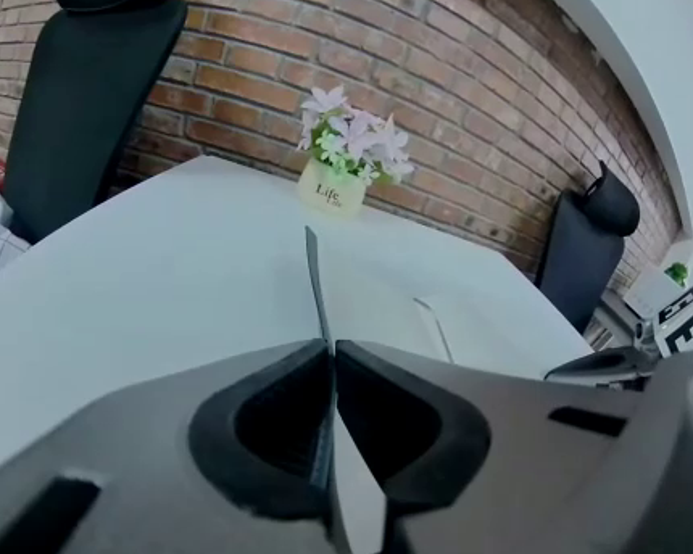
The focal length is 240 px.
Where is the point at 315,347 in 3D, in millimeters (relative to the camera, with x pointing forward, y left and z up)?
(105, 13, -31)

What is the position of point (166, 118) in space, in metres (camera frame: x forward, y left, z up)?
(0.385, 0.407, 0.340)

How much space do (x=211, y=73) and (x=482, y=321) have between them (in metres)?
0.666

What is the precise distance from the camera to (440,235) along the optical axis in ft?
1.843

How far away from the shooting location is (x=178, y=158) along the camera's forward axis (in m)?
0.447

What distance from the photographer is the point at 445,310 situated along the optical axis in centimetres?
29.7

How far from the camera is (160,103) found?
14.26 inches

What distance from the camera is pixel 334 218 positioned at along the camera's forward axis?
0.399 meters

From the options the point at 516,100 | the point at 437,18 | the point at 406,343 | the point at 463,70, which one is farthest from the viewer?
the point at 516,100

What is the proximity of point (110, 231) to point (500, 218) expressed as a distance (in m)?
0.857

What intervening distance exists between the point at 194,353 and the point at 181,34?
61.3 centimetres

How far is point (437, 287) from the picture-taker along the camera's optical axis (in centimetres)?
34.5

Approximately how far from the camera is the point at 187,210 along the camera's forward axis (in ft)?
0.820

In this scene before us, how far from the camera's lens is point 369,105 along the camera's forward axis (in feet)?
1.436

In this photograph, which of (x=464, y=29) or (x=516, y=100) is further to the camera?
(x=516, y=100)

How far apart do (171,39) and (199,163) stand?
230 millimetres
